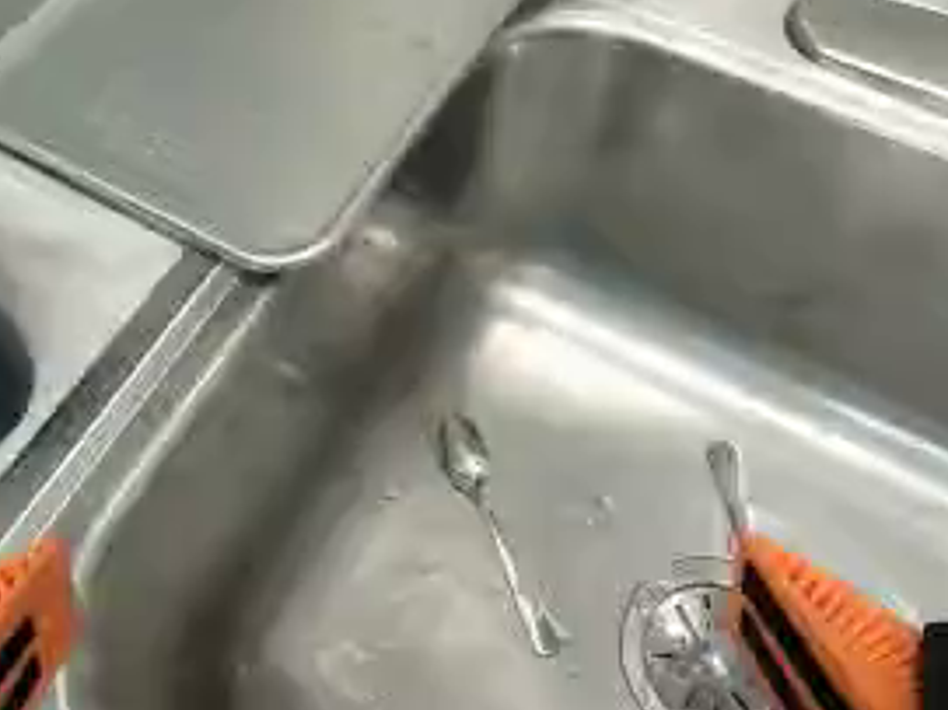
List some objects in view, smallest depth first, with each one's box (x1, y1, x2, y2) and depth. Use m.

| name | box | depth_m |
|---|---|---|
| metal spoon | [437, 413, 570, 658] | 0.532 |
| metal spoon | [707, 441, 749, 560] | 0.541 |

